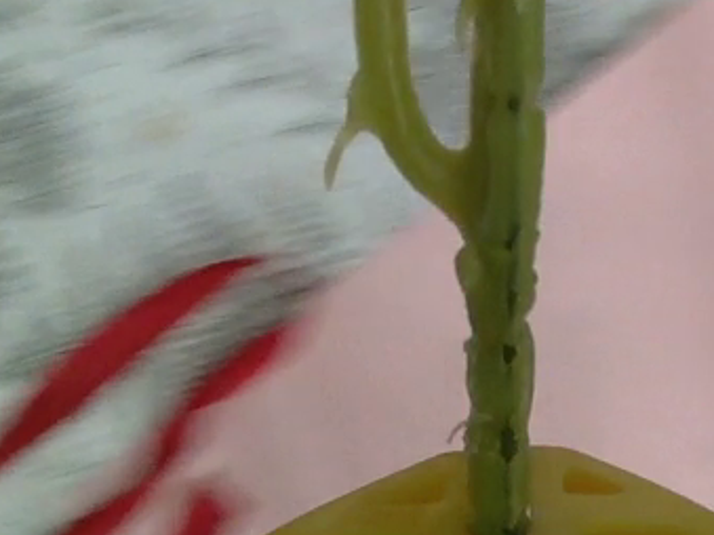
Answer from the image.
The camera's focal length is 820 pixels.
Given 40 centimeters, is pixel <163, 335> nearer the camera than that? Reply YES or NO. YES
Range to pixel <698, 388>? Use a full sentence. The range from the camera to pixel <698, 388> is 31.7 centimeters.
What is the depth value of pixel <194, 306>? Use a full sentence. The camera sees pixel <194, 306> at a depth of 29.3 centimeters.
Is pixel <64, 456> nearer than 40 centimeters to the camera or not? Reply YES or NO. YES
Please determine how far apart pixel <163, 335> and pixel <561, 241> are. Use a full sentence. The actual distance between pixel <163, 335> and pixel <561, 241> is close to 14.9 centimeters.
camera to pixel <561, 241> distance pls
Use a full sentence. From the lens, pixel <561, 241> is about 31.4 centimeters away.
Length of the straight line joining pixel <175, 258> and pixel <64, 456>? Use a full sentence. Between pixel <175, 258> and pixel <64, 456>, the distance is 7.2 centimeters.
